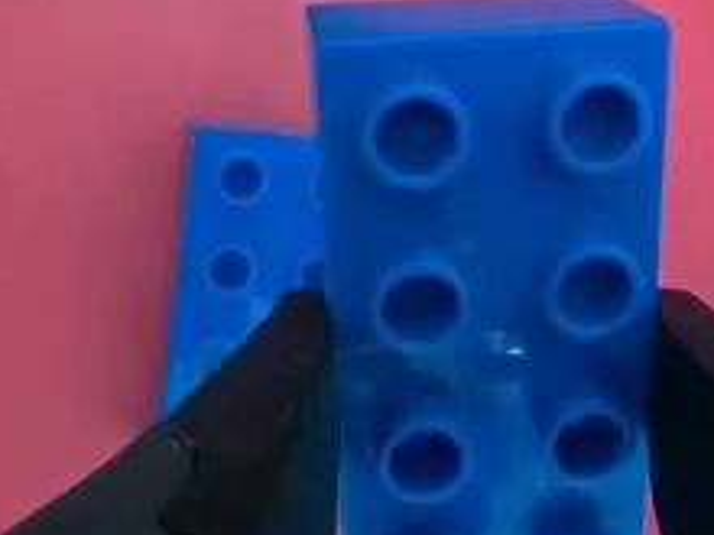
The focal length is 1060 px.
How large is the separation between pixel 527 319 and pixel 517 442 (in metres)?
0.013

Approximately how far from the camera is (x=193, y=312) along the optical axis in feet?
0.596

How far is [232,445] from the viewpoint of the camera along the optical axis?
7.2 cm

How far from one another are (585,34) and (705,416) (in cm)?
3.3

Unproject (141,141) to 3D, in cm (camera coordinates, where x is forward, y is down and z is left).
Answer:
(19.6, -2.4, 4.0)

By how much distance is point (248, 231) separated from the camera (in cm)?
18.2

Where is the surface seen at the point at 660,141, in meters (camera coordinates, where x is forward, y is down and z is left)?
(0.092, -0.011, -0.027)

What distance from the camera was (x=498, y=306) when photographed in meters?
0.097

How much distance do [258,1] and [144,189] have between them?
42mm

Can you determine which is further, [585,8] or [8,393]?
[8,393]

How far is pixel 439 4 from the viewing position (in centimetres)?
9.9

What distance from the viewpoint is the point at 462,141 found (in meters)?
0.088

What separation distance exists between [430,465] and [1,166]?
119mm

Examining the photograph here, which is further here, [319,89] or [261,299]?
[261,299]

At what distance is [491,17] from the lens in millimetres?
92

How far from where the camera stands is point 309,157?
0.601 ft

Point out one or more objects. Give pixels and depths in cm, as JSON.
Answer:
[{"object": "blue block", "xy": [481, 296], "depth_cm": 9.7}]
